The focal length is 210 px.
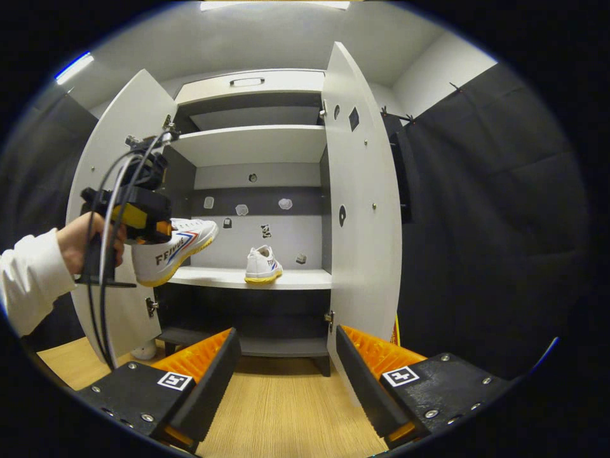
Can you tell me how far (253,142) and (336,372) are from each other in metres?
0.809

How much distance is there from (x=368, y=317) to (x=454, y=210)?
0.867 m

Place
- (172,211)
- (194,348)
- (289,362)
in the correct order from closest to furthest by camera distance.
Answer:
(194,348)
(289,362)
(172,211)

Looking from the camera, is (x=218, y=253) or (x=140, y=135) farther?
(x=218, y=253)

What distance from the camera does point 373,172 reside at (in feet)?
0.769

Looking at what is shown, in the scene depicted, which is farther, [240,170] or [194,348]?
[240,170]

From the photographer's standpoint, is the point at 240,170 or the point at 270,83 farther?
the point at 240,170

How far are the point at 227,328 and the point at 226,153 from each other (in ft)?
2.258

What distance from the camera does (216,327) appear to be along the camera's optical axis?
0.551 meters

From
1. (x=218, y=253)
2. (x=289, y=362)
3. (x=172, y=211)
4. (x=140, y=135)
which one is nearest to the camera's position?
(x=140, y=135)

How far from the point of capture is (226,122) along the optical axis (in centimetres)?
66.3

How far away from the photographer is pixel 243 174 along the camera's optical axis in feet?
2.513

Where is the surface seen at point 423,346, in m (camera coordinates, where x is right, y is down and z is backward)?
(0.635, 0.671, -0.742)

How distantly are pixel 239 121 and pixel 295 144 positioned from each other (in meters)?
0.288

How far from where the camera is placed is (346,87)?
11.13 inches

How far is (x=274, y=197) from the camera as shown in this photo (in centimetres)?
77.3

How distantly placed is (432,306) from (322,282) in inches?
28.87

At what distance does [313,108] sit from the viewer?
24.31 inches

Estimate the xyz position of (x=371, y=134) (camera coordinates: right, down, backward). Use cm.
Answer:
(8.8, -13.7, -22.6)

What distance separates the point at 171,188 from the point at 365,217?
0.609 meters

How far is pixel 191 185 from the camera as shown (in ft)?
2.317

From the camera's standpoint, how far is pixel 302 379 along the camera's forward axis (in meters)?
0.383

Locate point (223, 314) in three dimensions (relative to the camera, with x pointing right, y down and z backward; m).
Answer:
(-0.307, 0.375, -0.670)
